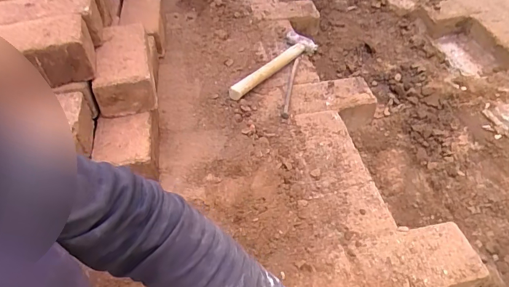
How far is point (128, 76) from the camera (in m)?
0.719
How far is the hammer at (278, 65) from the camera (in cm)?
94.8
